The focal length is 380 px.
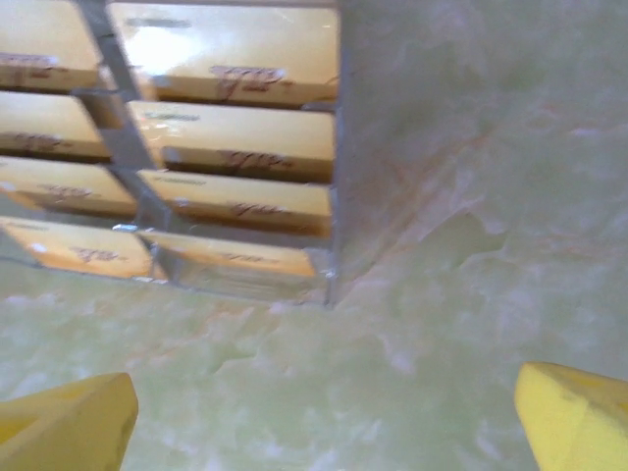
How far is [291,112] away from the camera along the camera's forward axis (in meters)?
0.14

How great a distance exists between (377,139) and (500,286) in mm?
112

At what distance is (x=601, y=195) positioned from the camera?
0.22 m

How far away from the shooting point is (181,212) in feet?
0.66

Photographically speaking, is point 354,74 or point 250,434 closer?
point 250,434

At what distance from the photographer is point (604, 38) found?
22.9cm

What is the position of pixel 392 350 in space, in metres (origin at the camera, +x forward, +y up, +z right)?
(0.217, -0.065, 0.043)

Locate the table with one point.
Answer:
[471, 196]

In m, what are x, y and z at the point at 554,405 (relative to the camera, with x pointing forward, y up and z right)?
(0.079, -0.036, 0.050)

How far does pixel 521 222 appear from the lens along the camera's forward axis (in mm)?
219

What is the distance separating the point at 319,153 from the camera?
157 mm

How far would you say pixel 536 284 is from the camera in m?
0.21

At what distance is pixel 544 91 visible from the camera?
0.23 m

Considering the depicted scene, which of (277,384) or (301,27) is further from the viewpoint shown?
(277,384)

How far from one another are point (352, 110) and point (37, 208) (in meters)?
0.20

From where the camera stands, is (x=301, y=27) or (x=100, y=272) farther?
(x=100, y=272)

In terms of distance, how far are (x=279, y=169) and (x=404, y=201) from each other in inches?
3.63

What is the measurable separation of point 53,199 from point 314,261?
14.8cm
